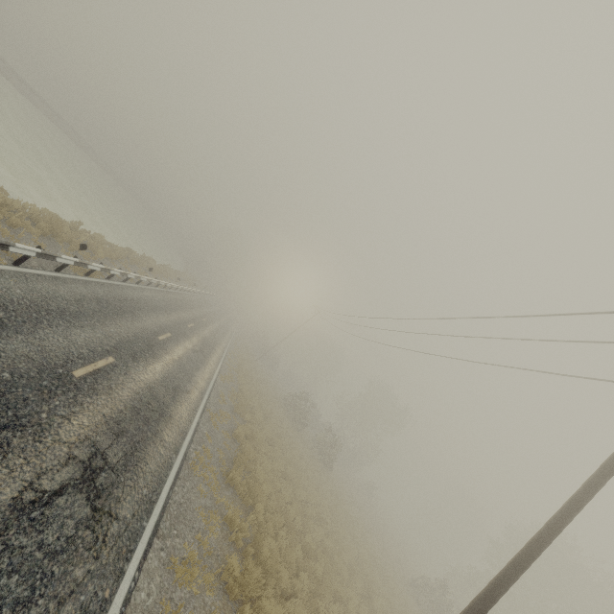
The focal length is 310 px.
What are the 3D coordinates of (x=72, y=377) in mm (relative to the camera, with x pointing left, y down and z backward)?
(5680, 1707, -7434)

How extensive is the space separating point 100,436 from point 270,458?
40.4 ft

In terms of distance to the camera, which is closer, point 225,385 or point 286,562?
point 286,562

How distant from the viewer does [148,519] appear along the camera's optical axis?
21.4ft

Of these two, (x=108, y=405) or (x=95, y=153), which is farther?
(x=95, y=153)

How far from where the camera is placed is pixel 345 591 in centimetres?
1323

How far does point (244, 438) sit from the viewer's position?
1521cm

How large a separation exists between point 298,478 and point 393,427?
31.2 m

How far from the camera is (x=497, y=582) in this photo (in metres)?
5.91

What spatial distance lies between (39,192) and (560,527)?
2610 centimetres

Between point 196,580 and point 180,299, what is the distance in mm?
23370

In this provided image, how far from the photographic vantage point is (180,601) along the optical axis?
604 cm

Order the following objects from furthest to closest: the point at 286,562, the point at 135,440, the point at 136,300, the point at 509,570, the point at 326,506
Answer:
the point at 326,506 > the point at 136,300 > the point at 286,562 > the point at 135,440 > the point at 509,570

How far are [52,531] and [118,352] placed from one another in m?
6.46

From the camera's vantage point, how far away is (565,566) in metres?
28.2

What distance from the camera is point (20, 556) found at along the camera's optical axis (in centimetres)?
409

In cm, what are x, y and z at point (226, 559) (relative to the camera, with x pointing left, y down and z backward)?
(210, 664, -806)

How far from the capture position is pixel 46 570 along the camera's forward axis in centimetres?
425

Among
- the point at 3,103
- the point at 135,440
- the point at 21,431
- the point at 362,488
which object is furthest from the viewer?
the point at 362,488

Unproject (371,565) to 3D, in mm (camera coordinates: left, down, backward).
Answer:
(-3912, 15620, -18547)

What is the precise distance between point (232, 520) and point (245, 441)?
6225 millimetres

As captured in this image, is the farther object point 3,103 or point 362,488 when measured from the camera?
point 362,488
